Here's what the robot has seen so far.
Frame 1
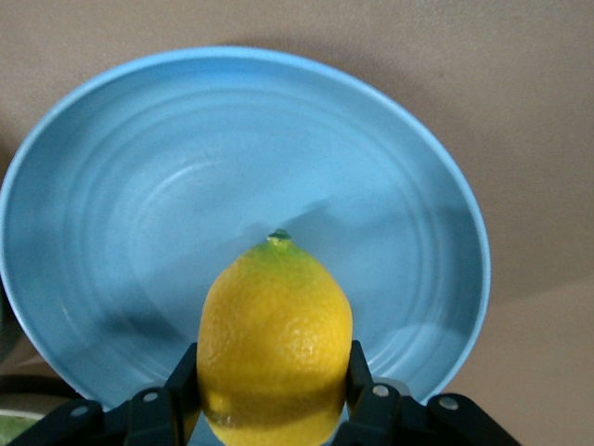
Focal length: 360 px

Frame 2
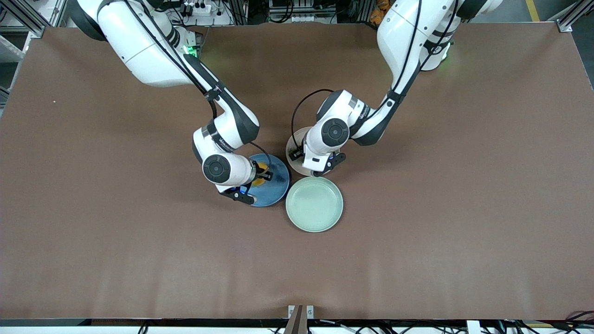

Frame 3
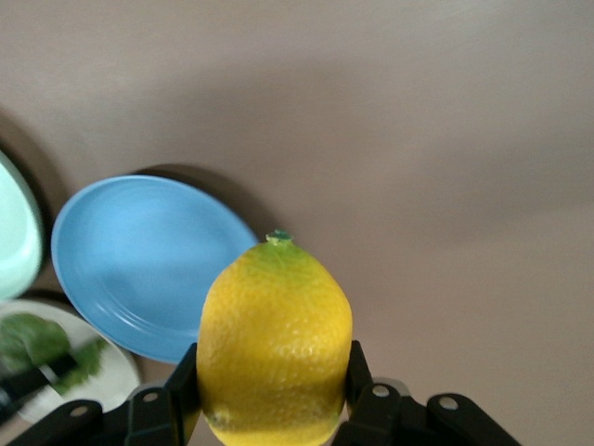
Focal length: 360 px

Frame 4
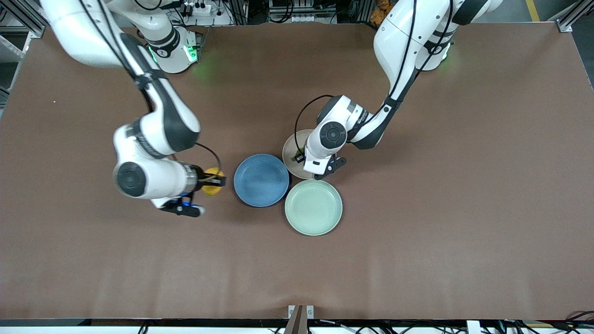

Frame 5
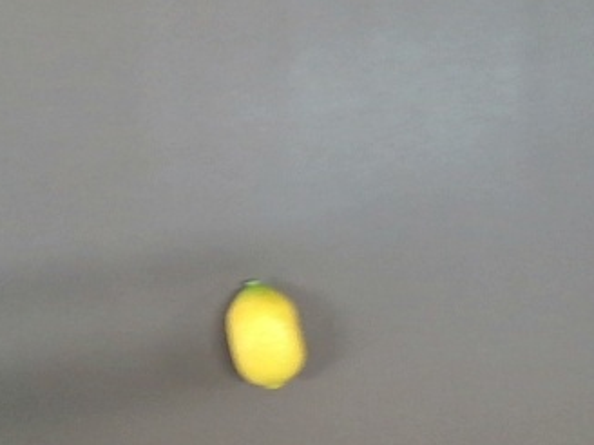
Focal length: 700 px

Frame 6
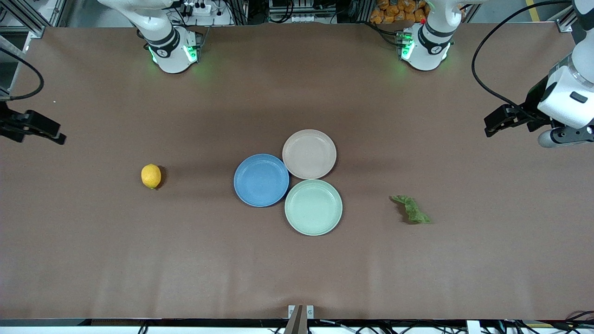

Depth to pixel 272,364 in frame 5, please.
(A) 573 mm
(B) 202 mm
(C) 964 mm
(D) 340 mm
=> A
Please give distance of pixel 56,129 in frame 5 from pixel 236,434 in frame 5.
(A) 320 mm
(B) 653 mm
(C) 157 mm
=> A
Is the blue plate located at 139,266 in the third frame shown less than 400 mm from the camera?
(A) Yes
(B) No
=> A
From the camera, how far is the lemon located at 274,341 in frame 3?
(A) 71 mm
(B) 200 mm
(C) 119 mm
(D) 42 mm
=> C
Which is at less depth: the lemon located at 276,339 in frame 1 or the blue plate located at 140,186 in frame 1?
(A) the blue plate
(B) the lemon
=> B
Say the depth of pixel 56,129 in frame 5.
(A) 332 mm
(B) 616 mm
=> B
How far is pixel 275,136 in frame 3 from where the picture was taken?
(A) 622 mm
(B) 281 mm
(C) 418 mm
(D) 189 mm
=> B
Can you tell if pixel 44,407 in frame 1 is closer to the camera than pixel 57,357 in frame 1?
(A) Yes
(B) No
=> B
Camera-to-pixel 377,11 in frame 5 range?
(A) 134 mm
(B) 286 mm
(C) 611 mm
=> C
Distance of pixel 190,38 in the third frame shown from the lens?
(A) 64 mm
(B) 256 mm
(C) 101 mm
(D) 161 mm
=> B
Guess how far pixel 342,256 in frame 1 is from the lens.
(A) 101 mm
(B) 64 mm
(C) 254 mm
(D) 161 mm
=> D
